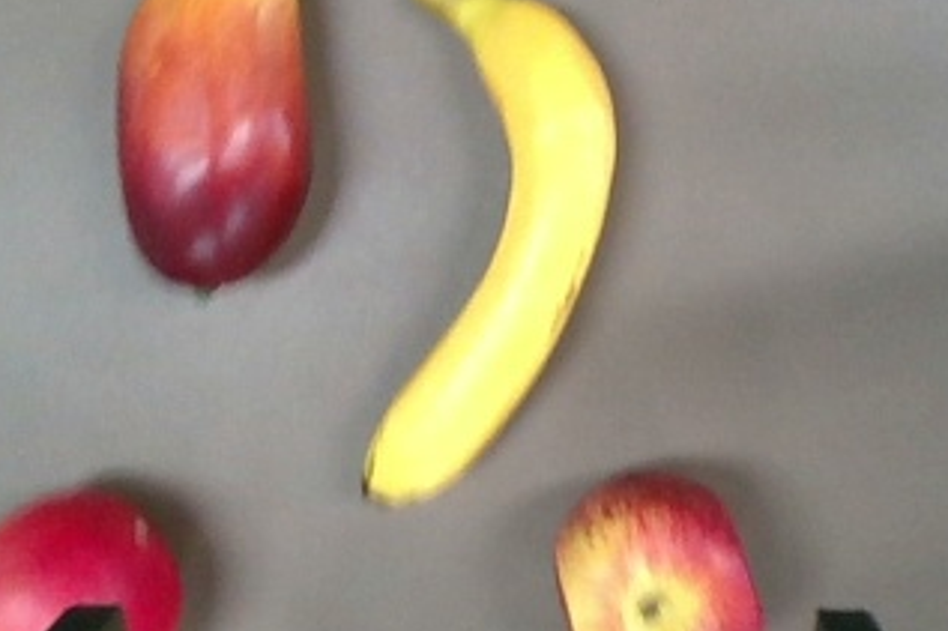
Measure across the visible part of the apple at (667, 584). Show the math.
Actual size ≈ 6.2 cm
Endpoints: (565, 615), (749, 561)
Apparent size = √((749 - 565)² + (615 - 561)²) = 192 px
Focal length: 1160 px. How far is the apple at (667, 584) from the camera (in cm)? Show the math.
Depth = focal length · actual size / apparent size = 1160 · 6.2 / 192 = 37.5 cm
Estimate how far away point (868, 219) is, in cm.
42.1
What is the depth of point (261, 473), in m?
0.44
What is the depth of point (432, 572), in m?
0.44
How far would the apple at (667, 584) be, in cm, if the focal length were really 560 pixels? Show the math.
Depth = focal length · actual size / apparent size = 560 · 6.2 / 192 = 18.1 cm
